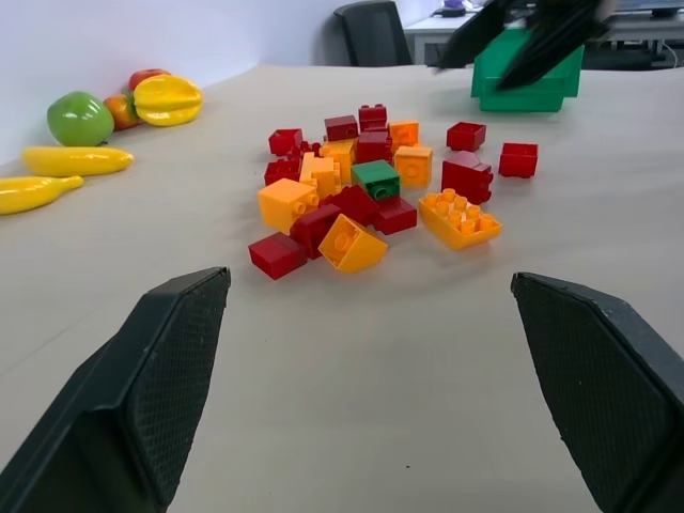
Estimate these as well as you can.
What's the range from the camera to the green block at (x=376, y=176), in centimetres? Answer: 32.6cm
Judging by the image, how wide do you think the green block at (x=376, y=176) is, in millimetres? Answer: 32mm
